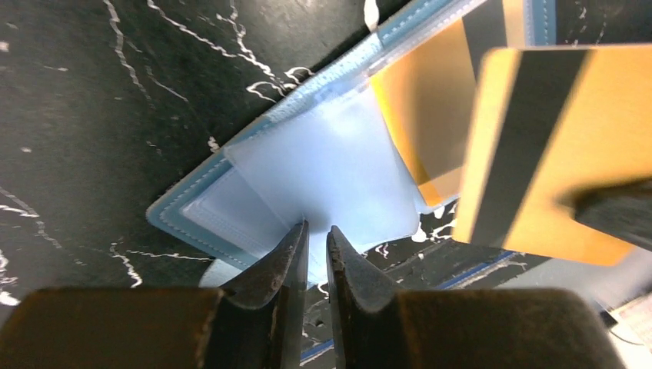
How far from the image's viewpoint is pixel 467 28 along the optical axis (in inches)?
4.14

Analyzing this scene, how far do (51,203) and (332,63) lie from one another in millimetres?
102

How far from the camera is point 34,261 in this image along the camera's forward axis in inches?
4.74

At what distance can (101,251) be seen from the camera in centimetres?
12.8

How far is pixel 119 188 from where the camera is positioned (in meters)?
0.113

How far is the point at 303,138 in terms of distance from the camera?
0.380ft

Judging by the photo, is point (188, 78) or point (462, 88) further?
point (462, 88)

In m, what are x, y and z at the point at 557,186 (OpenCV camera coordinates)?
(0.071, 0.000, 0.099)

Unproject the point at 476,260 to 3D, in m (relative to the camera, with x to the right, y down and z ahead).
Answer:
(0.121, 0.056, 0.256)

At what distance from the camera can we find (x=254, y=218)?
0.447 ft

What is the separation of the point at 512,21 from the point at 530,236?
74mm

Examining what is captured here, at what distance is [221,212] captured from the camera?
0.129m

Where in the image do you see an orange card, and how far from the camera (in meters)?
(553,154), 0.093 meters

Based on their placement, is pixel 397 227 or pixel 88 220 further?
pixel 397 227

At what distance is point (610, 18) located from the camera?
0.136m

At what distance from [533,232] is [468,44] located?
0.068 meters

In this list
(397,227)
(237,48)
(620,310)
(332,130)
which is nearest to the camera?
(237,48)

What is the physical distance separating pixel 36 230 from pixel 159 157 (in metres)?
0.050
